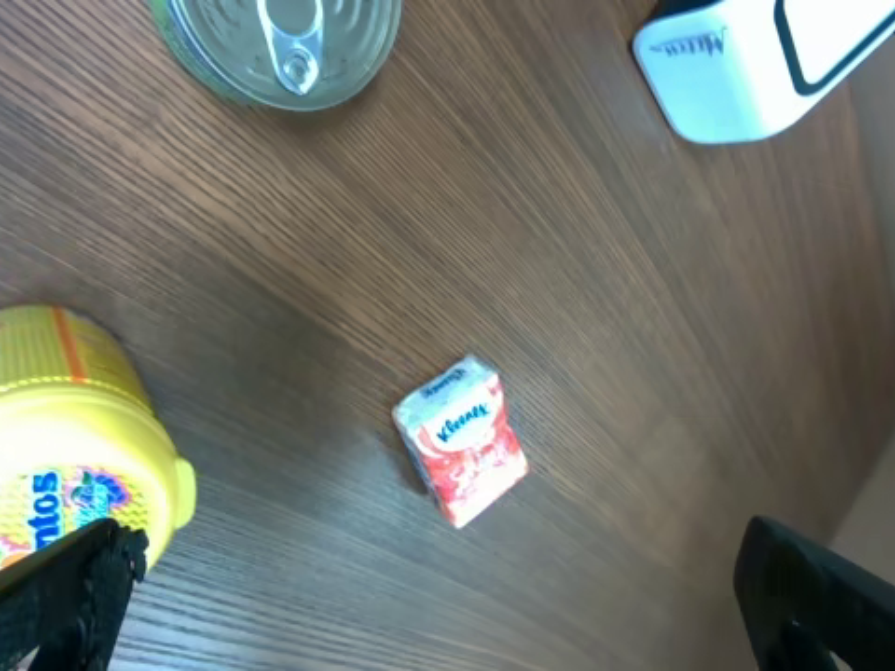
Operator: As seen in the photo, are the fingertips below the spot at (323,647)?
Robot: no
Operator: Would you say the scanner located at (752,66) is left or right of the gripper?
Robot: right
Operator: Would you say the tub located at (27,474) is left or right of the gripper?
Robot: left
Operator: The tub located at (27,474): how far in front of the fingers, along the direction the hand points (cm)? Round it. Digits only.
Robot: 3
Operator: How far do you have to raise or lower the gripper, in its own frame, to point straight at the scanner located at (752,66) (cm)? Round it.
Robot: up: 6
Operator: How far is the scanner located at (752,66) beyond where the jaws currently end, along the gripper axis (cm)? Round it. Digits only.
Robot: 24
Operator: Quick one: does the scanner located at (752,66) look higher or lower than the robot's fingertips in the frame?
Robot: higher
